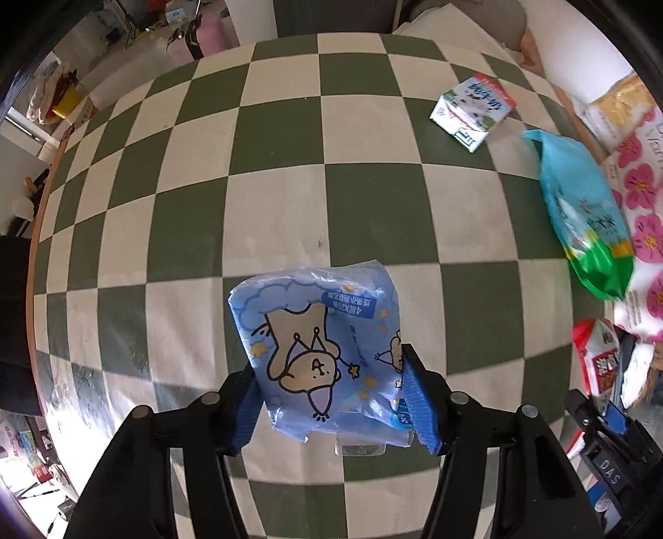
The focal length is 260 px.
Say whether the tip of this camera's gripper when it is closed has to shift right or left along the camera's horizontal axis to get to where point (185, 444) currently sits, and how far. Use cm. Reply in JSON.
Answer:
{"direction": "left", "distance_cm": 3.8}

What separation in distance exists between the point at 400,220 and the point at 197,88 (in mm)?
315

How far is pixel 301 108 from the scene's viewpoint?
220 millimetres

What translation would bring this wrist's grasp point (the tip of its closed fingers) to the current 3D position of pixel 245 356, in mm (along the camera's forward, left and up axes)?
(55, 69, -24)

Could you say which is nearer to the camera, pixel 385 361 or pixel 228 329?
pixel 385 361

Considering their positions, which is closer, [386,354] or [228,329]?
[386,354]

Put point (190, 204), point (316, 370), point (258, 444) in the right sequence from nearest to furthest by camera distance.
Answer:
point (316, 370), point (258, 444), point (190, 204)

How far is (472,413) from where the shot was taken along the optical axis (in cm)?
6.1

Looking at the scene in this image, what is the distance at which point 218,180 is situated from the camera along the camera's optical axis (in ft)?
0.677

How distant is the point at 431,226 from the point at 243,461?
0.867 feet

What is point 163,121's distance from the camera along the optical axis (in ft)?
0.718

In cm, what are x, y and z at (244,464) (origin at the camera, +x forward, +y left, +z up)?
(17.1, 7.8, -16.2)

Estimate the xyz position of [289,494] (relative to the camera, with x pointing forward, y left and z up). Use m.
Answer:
(0.168, 0.040, -0.193)

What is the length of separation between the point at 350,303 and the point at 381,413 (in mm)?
50

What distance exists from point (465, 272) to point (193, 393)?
0.847 ft

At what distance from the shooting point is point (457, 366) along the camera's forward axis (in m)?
0.188

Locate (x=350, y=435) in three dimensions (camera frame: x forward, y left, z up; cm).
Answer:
(10.2, -0.8, -7.1)

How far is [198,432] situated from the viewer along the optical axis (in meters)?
0.053

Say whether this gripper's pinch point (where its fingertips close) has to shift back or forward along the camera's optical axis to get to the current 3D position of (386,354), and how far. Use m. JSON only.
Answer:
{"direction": "back", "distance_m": 0.033}

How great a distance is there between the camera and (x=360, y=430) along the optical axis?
0.100m

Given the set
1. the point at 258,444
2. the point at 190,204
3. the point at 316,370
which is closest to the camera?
the point at 316,370

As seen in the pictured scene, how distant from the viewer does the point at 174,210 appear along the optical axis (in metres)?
0.201

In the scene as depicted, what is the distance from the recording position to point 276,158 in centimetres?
21.0

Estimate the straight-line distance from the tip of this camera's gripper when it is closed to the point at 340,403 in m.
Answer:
0.039

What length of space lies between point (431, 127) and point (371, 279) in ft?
0.742

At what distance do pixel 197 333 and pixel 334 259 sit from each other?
13.0 cm
